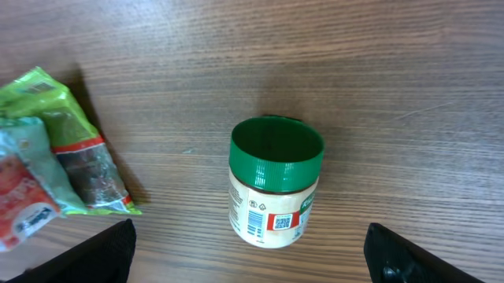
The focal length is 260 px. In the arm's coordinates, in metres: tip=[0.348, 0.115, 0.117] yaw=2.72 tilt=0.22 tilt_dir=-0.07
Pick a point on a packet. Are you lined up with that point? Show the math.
Packet: at (34, 97)
Going straight down, the gripper lands at: (283, 108)
Gap right in the image ≈ -0.235 m
Gap up in the image ≈ -0.004 m
Image right, in the arm's axes = (cos(yaw), sin(yaw)) = (cos(2.72), sin(2.72)) = (-0.912, 0.409)
Image up, in the arm's axes = (-sin(yaw), cos(yaw)) = (-0.409, -0.912)
Move = gap right · image right + gap up · image up = -0.235 · (-0.912, 0.409) + (-0.004) · (-0.409, -0.912) = (0.216, -0.092) m
Target = tip + move = (0.348, 0.115) + (0.216, -0.092) = (0.564, 0.023) m
Distance to move = √(0.216² + (-0.092)²) = 0.235 m
Lined up (within 0.02 m)? 0.235 ≥ 0.02, so no
